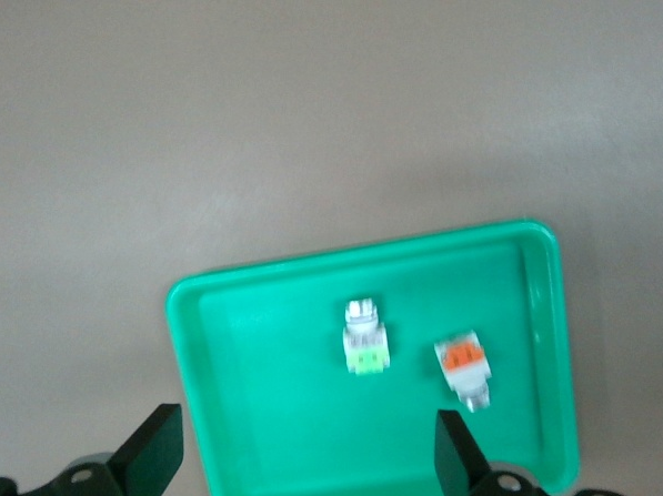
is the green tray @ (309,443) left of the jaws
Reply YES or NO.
YES
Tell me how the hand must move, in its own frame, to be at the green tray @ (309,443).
left 1.7 centimeters, down 12.6 centimeters, forward 24.0 centimeters
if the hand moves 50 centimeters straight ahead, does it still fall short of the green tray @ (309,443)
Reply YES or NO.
NO
